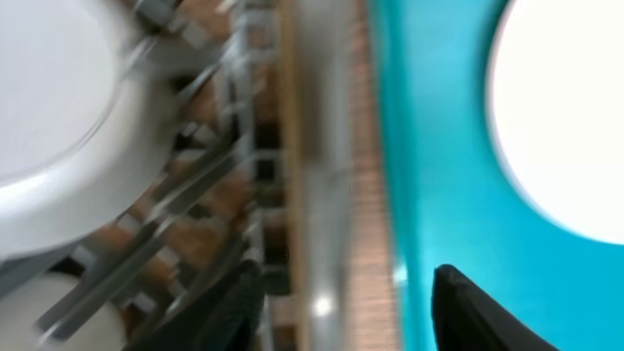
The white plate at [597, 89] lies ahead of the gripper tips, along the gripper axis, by 121 mm.
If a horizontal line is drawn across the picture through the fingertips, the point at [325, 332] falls below it.
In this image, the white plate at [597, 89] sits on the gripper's right.
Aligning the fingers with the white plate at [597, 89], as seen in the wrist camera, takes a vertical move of 16 mm up.
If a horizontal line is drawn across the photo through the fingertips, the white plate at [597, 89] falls above it.
